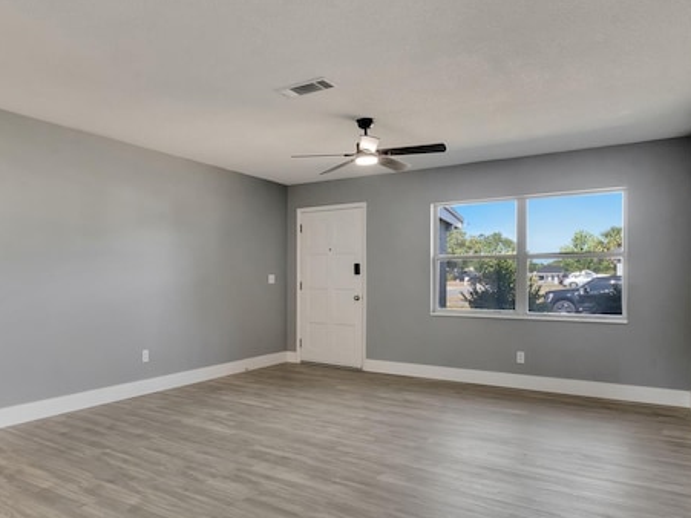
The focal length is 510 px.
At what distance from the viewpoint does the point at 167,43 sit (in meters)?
2.89

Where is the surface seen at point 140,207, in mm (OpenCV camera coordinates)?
(-2212, -553, 5258)

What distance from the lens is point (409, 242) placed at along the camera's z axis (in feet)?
21.9

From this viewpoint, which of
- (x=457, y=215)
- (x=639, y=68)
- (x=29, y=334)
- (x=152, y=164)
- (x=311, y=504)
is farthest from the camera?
(x=457, y=215)

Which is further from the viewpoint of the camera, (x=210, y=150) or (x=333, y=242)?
(x=333, y=242)

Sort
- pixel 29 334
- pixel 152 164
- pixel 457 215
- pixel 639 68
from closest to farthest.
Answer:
pixel 639 68, pixel 29 334, pixel 152 164, pixel 457 215

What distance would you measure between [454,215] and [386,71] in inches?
131

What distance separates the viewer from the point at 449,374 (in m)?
6.31

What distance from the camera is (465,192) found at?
634 cm

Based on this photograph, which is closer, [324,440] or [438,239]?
[324,440]

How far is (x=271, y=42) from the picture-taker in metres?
2.93

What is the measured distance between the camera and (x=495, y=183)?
20.3 ft

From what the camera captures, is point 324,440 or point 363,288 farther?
point 363,288

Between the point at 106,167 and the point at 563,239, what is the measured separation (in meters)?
4.93

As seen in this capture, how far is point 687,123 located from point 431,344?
3370 mm

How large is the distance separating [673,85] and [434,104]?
5.30ft

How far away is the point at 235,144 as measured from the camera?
5208mm

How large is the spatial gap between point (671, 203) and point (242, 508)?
4.97m

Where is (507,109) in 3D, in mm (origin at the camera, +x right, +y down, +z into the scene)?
(1295, -1208, 4300)

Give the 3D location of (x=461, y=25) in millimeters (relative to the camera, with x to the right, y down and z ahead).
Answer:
(613, -1255, 2834)

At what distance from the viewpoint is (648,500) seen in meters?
3.03

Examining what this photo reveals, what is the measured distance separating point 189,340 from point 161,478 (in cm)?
289

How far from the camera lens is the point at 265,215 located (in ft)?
23.6
